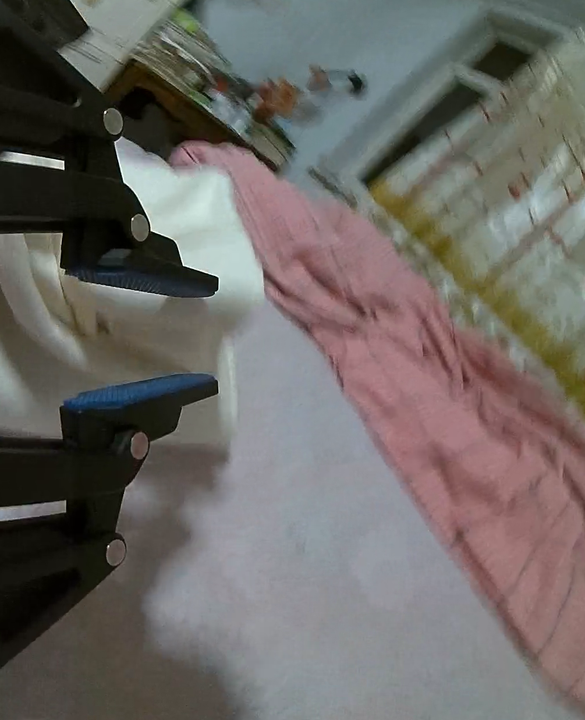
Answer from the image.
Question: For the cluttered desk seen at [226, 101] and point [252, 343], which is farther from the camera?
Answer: The cluttered desk seen at [226, 101] is further.

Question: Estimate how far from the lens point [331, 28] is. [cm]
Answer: 145.7 cm.

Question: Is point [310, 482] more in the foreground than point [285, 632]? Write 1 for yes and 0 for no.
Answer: 0

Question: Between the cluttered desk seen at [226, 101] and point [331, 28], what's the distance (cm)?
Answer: Roughly 103.9 cm.

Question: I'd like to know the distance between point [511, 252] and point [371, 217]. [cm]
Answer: My estimate is 51.6 cm.

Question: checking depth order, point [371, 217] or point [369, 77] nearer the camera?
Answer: Should be point [371, 217].

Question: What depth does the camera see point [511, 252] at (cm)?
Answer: It's about 99.2 cm away.

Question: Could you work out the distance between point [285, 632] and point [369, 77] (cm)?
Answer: Close to 205.6 cm.

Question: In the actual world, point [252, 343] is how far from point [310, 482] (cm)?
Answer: They're about 19.3 cm apart.

